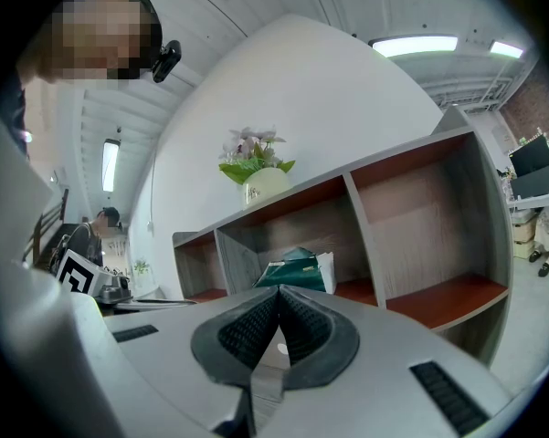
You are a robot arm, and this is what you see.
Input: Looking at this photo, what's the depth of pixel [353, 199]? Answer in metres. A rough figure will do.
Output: Depth: 0.18 m.
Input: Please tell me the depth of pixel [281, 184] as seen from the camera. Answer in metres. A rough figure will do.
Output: Around 0.28 m.
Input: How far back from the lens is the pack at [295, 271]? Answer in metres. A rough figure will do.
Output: About 0.24 m.
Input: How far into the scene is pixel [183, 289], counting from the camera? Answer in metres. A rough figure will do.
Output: It's 0.45 m away.
